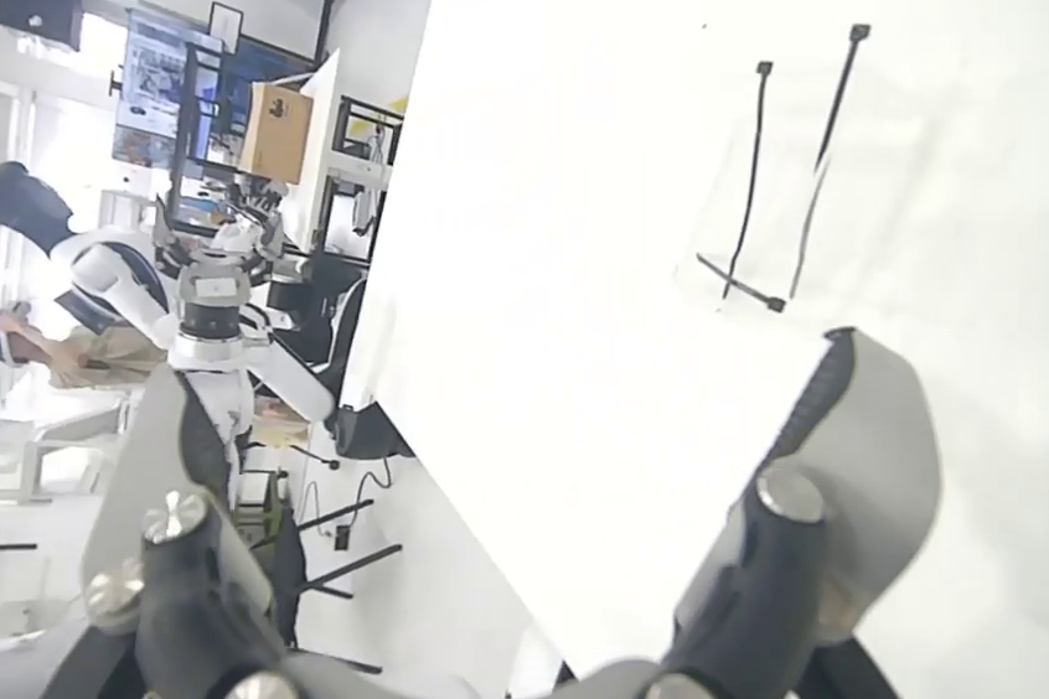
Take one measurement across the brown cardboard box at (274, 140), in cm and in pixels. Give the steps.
Real size ≈ 30.1 cm
Edge pixels: (268, 179), (283, 87)
Size in the image = √((283 - 268)² + (179 - 87)²) = 93 px
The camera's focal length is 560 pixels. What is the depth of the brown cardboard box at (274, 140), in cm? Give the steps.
Depth = focal length × real size / size in the image = 560 × 30.1 / 93 = 181.2 cm
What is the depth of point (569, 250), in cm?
38.8
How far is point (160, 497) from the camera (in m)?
0.09
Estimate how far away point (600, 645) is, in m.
0.30
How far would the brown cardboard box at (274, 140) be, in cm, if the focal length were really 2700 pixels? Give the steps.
Depth = focal length × real size / size in the image = 2700 × 30.1 / 93 = 873.9 cm
